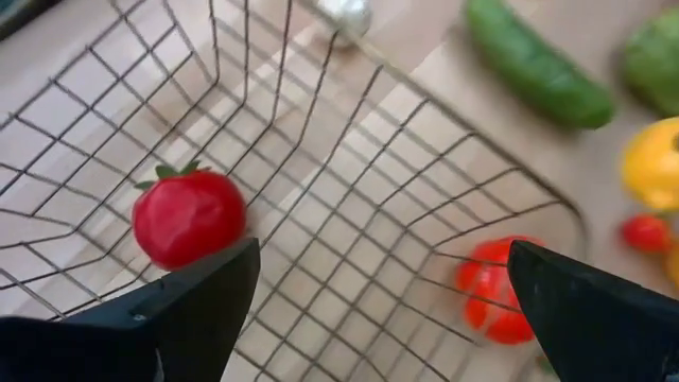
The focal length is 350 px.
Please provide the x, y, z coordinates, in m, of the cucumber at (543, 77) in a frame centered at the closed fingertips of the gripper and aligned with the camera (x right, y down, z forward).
[0.163, -0.119, 0.183]

